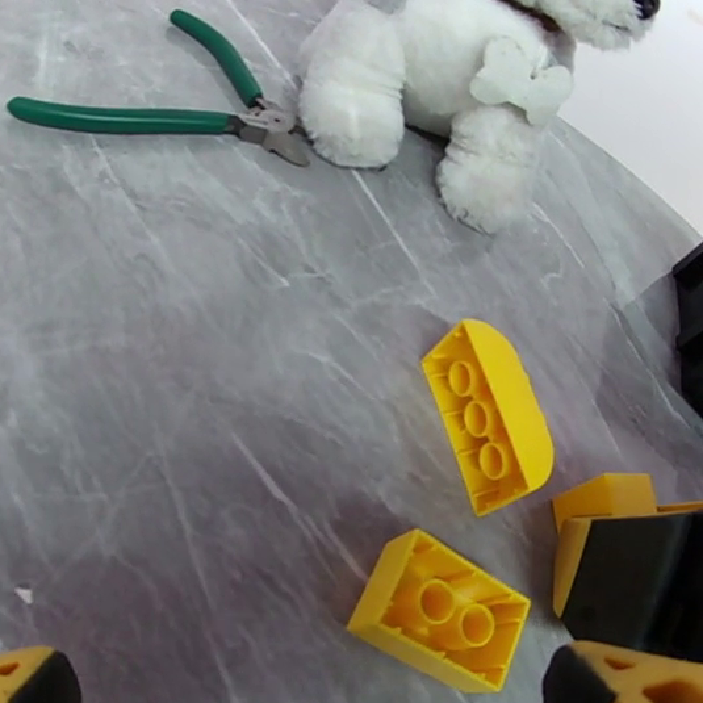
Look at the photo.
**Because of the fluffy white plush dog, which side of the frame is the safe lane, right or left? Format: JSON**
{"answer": "left"}

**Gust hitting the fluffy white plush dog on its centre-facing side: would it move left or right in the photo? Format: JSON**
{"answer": "right"}

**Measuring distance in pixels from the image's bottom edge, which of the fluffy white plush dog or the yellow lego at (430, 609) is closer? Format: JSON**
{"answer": "the yellow lego"}

